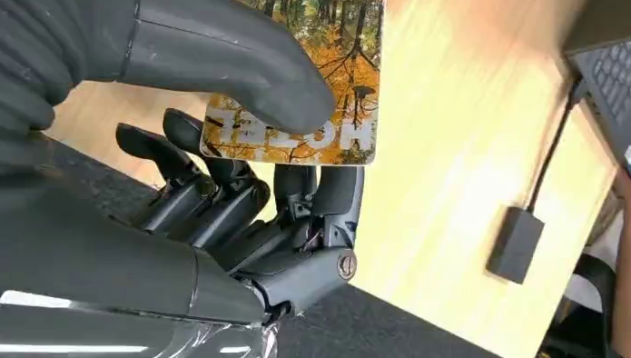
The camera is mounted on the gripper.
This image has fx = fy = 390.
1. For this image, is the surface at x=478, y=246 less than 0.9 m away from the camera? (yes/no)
yes
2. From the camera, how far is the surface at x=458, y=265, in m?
0.383
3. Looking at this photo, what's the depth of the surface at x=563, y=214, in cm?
47.4
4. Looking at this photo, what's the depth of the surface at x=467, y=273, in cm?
39.2
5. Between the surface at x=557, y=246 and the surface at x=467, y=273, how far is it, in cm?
16.8
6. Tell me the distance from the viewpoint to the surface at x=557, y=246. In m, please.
0.476
